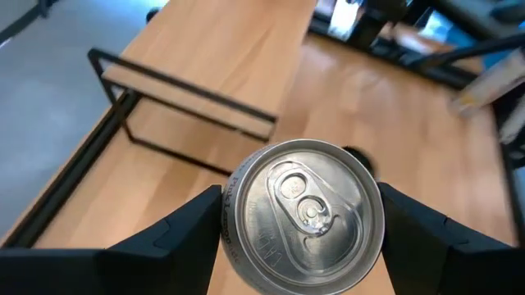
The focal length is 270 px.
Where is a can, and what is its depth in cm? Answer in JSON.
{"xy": [303, 217], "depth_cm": 9.4}
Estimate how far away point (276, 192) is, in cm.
9.6
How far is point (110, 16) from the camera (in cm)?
165.1
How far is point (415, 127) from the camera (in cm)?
55.1
